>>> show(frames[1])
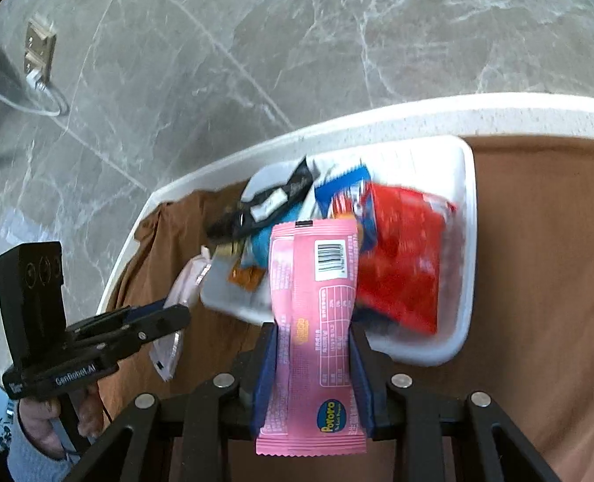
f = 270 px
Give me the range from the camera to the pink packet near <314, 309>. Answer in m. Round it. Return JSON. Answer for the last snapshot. {"answer_m": 0.12}
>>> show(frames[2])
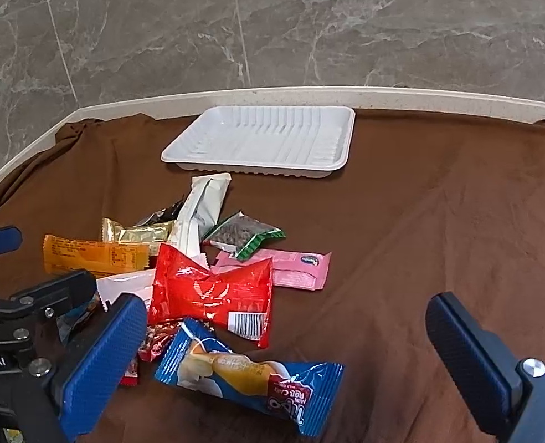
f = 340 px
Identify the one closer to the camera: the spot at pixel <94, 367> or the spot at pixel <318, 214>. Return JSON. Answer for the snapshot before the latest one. {"answer": "spot at pixel <94, 367>"}
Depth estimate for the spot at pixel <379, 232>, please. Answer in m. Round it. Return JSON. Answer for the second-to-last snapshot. {"answer_m": 0.19}
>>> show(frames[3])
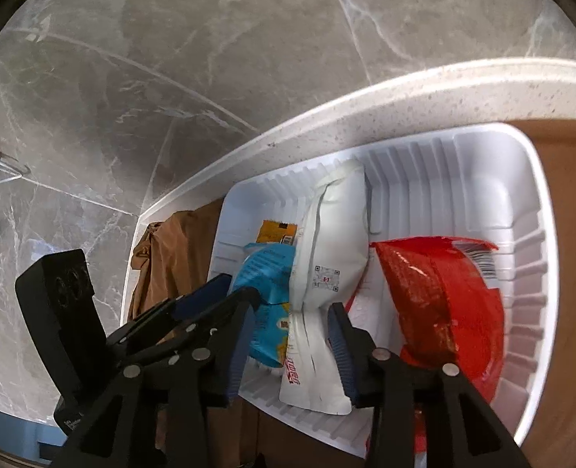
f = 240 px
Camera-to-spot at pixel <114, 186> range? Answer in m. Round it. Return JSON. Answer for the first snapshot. {"answer_m": 0.52}
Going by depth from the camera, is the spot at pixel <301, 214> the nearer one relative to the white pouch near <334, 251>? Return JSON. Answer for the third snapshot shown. {"answer": false}
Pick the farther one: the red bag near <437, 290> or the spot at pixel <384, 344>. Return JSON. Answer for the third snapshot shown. {"answer": "spot at pixel <384, 344>"}
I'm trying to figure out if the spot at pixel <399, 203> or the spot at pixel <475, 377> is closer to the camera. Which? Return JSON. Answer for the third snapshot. {"answer": "spot at pixel <475, 377>"}
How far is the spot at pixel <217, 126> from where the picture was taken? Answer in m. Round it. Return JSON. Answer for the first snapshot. {"answer_m": 0.34}
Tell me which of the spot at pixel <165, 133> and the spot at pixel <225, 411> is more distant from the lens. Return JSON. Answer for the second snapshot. {"answer": "spot at pixel <165, 133>"}
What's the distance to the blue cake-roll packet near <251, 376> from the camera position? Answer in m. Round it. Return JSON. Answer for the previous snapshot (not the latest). {"answer_m": 0.22}
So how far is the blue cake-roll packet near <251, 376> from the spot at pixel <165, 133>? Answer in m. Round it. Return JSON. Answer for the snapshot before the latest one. {"answer_m": 0.52}
